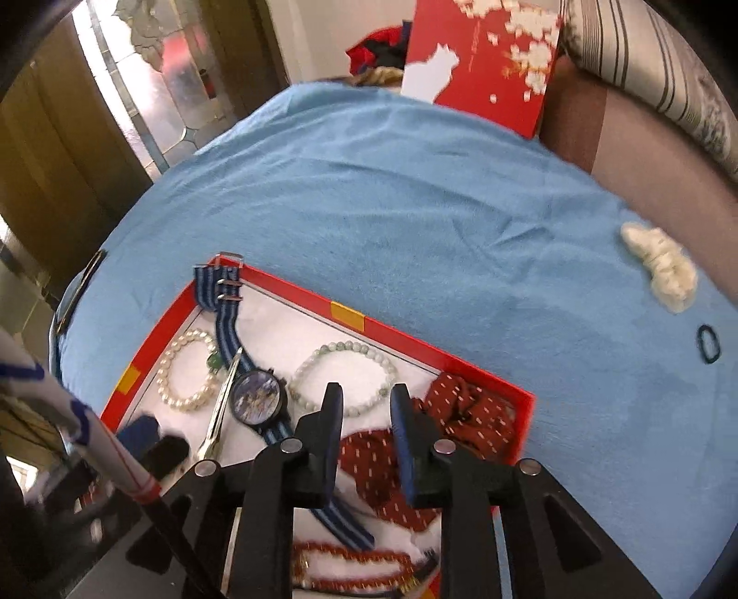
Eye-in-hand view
For this image, determine the depth of the silver hair clip at (x=221, y=410).
Roughly 17 centimetres from the viewpoint.
For this image, determine the depth of the red scrunchie at (x=465, y=415).
Roughly 13 centimetres from the viewpoint.
For this image, determine the depth of the blue-strapped watch at (x=255, y=400).
Roughly 16 centimetres from the viewpoint.
For this image, determine the depth of the red-rimmed tray at (x=347, y=315).
Roughly 18 centimetres from the viewpoint.
